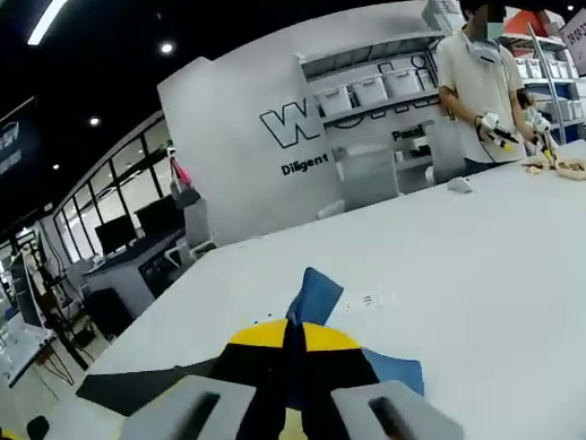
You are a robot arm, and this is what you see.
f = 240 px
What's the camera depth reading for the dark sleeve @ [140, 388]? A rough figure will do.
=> 0.30 meters
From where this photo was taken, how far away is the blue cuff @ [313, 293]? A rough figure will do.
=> 0.13 meters
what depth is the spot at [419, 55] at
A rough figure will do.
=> 1.97 meters
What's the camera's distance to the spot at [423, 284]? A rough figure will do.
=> 0.38 meters
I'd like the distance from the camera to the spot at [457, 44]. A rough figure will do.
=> 0.71 meters
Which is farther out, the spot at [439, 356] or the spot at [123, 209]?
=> the spot at [123, 209]
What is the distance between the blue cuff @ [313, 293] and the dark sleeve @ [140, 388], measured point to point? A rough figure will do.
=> 0.45 meters
